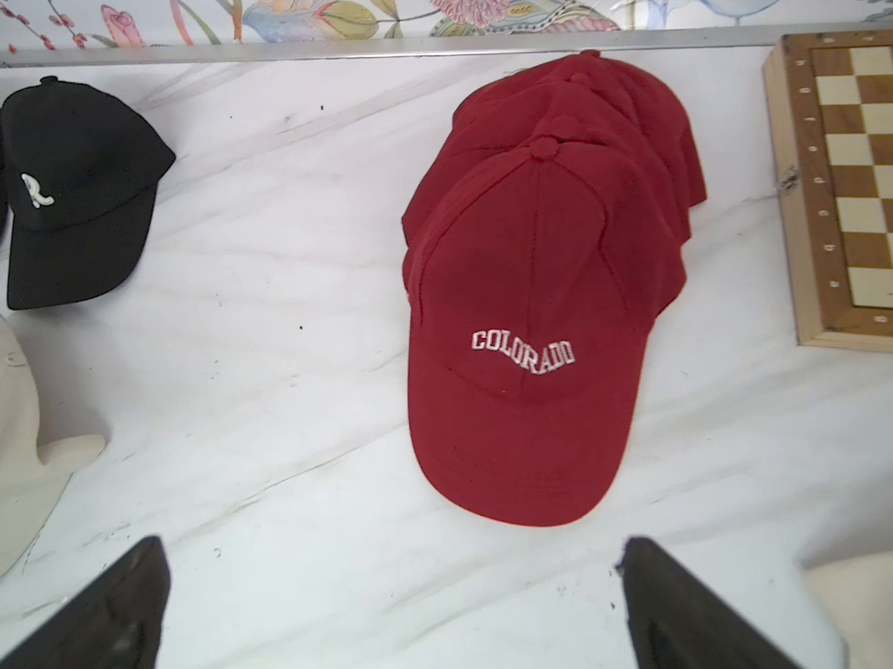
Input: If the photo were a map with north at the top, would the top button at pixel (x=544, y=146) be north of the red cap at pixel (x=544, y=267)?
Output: Yes.
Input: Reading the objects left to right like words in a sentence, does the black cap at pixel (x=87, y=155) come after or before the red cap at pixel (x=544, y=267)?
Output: Before.
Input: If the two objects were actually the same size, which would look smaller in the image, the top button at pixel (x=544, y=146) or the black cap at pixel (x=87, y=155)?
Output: The black cap.
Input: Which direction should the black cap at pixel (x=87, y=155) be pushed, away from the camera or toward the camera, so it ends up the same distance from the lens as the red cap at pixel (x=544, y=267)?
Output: Toward the camera.
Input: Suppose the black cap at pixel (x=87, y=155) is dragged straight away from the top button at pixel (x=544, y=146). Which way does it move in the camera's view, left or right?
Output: Left.
